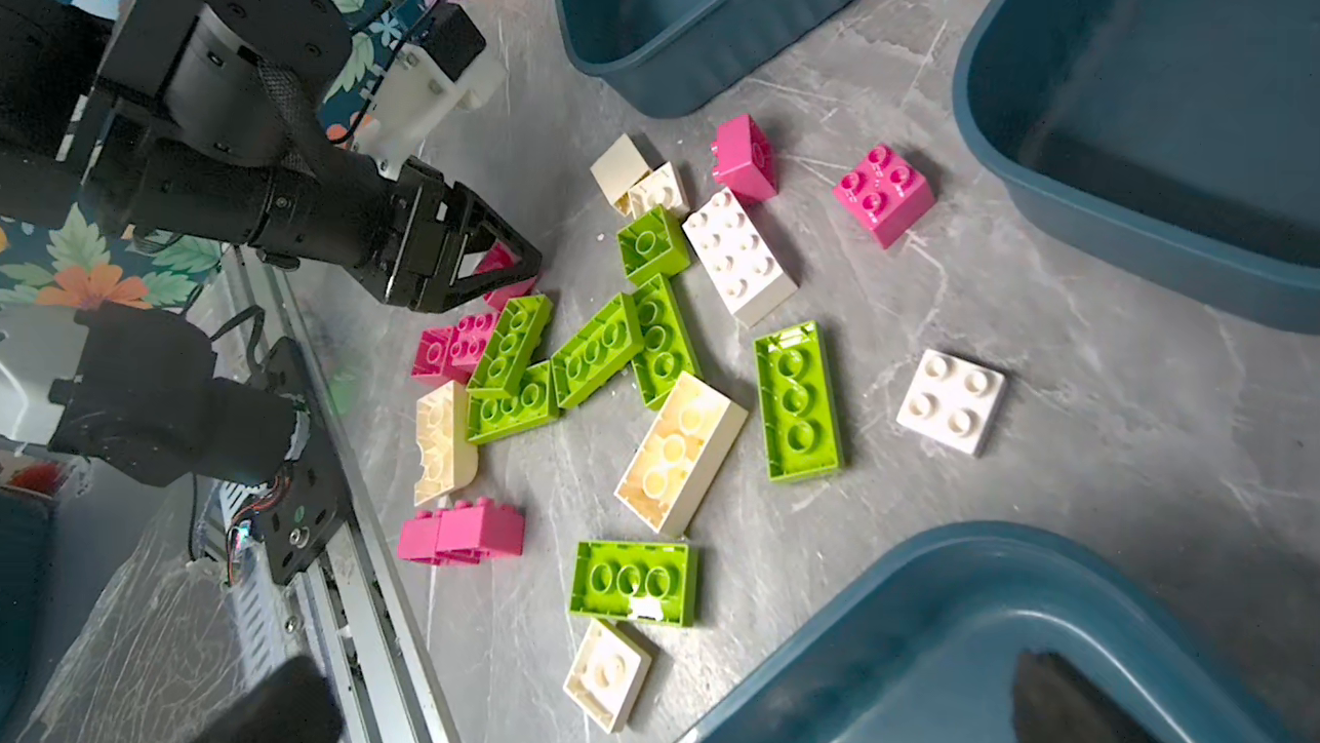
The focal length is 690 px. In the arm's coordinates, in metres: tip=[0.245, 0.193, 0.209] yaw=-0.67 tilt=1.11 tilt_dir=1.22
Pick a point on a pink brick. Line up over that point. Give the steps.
Pink brick: pixel (480, 532)
Going straight down, the gripper lands at: (953, 721)
Error right in the image ≈ -0.210 m
Error up in the image ≈ 0.083 m
Image right, in the arm's axes = (cos(yaw), sin(yaw)) = (cos(-0.67), sin(-0.67)) = (0.784, -0.621)
Image up, in the arm's axes = (-sin(yaw), cos(yaw)) = (0.621, 0.784)
Move = error right · image right + error up · image up = -0.210 · (0.784, -0.621) + 0.083 · (0.621, 0.784) = (-0.113, 0.195) m
New position = tip + move = (0.245, 0.193) + (-0.113, 0.195) = (0.132, 0.388) m
Distance to move = √((-0.113)² + 0.195²) = 0.225 m
Lined up before the move (within 0.02 m)? 0.225 ≥ 0.02, so no
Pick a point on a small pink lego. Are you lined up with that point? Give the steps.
Small pink lego: pixel (883, 194)
Going straight down, the gripper lands at: (953, 721)
Error right in the image ≈ 0.017 m, ignoring height (the point only appears left of the landing spot because of the viewpoint)
Error up in the image ≈ 0.192 m
Image right, in the arm's axes = (cos(yaw), sin(yaw)) = (cos(-0.67), sin(-0.67)) = (0.784, -0.621)
Image up, in the arm's axes = (-sin(yaw), cos(yaw)) = (0.621, 0.784)
Move = error right · image right + error up · image up = 0.017 · (0.784, -0.621) + 0.192 · (0.621, 0.784) = (0.133, 0.140) m
New position = tip + move = (0.245, 0.193) + (0.133, 0.140) = (0.378, 0.333) m
Distance to move = √(0.133² + 0.140²) = 0.193 m
Lined up (within 0.02 m)? 0.193 ≥ 0.02, so no
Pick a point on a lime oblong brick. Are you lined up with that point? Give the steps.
Lime oblong brick: pixel (795, 382)
Going straight down, the gripper lands at: (953, 721)
Error right in the image ≈ -0.039 m
Error up in the image ≈ 0.125 m
Image right, in the arm's axes = (cos(yaw), sin(yaw)) = (cos(-0.67), sin(-0.67)) = (0.784, -0.621)
Image up, in the arm's axes = (-sin(yaw), cos(yaw)) = (0.621, 0.784)
Move = error right · image right + error up · image up = -0.039 · (0.784, -0.621) + 0.125 · (0.621, 0.784) = (0.047, 0.122) m
New position = tip + move = (0.245, 0.193) + (0.047, 0.122) = (0.292, 0.315) m
Distance to move = √(0.047² + 0.122²) = 0.131 m
Lined up (within 0.02 m)? 0.131 ≥ 0.02, so no
